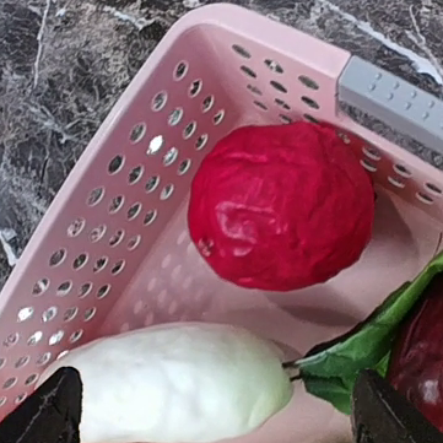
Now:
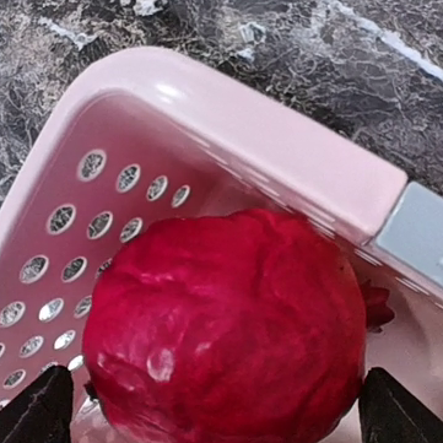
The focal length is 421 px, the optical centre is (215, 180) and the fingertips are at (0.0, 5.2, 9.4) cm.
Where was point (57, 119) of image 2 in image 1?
[166, 42]
